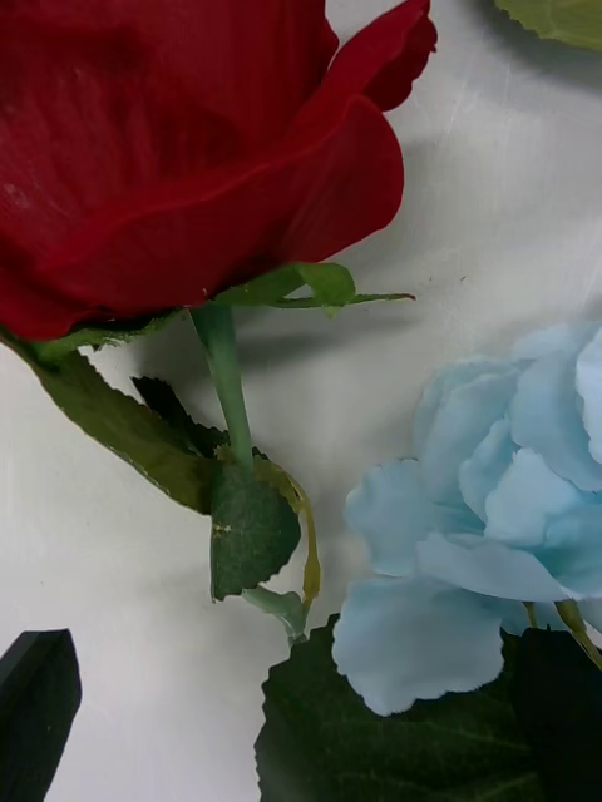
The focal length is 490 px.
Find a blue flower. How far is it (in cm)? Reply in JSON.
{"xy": [502, 489], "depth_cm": 8.6}
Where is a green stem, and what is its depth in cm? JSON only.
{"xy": [216, 330], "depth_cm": 9.9}
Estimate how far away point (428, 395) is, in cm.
13.2
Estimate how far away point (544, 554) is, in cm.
8.5
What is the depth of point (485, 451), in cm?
9.5
